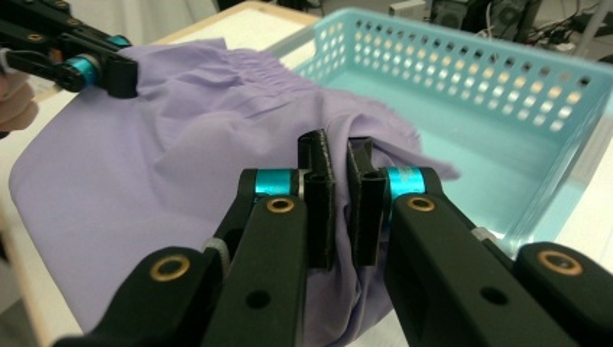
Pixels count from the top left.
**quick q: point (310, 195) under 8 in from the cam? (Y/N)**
Y

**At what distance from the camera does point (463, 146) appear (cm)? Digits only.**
32.5

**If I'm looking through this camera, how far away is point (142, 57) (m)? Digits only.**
0.177

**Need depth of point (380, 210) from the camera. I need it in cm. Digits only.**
8.3

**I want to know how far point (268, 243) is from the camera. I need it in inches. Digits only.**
2.4

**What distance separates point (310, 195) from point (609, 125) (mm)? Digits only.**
250

